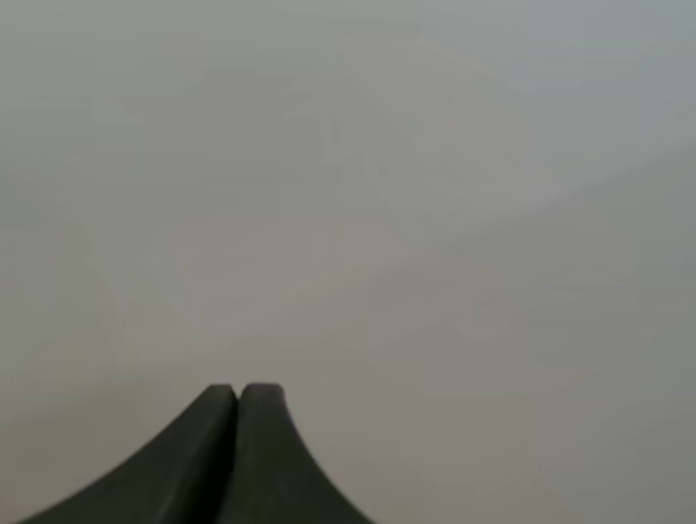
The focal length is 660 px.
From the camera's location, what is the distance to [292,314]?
0.383 metres

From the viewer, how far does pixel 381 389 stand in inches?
15.75

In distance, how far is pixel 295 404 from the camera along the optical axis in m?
0.416

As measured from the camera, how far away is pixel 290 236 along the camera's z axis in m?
0.358

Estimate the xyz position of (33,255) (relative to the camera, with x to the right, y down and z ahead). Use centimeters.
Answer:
(-19.2, -0.4, 38.9)

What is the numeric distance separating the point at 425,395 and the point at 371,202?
128 mm

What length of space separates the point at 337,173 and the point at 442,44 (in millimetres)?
82

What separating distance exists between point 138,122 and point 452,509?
1.026 ft

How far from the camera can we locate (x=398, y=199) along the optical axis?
1.113ft

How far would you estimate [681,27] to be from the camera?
0.283 meters

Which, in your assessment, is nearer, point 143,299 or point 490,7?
point 490,7

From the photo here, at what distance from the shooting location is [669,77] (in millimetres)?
293

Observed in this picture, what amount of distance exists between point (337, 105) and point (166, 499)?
0.882 ft

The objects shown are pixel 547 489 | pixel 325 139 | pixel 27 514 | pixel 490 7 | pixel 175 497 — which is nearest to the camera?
pixel 175 497

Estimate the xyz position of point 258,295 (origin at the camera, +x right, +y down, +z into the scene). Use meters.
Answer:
(-0.052, 0.020, 0.380)

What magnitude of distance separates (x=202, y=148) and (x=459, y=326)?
0.561 feet

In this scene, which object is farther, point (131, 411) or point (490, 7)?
point (131, 411)

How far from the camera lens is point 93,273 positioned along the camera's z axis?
390mm

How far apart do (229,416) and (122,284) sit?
30.9 centimetres

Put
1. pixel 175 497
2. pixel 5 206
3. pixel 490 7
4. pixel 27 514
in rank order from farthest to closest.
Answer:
pixel 27 514 > pixel 5 206 > pixel 490 7 > pixel 175 497

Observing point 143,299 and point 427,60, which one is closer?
point 427,60

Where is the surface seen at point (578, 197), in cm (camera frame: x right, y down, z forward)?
(11.3, -3.2, 32.6)

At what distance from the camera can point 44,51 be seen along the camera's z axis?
0.323m
